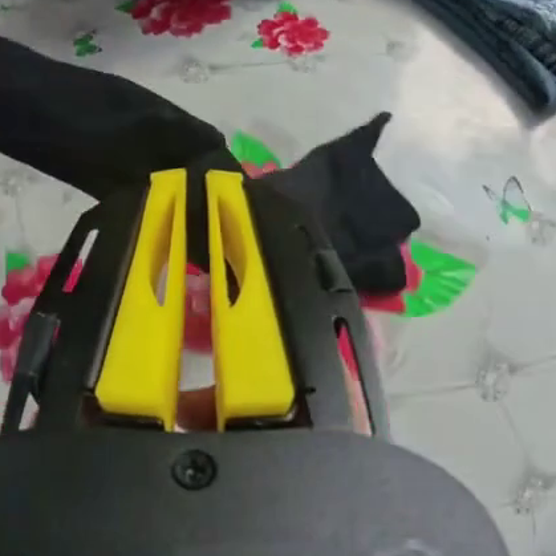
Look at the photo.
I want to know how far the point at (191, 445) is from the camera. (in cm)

5.4 cm

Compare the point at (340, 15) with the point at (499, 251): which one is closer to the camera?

the point at (499, 251)

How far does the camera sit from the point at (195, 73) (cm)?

34.5 cm

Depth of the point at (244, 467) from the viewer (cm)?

5.4 cm

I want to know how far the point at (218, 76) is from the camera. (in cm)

34.4 cm

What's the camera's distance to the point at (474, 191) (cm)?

32.0 cm

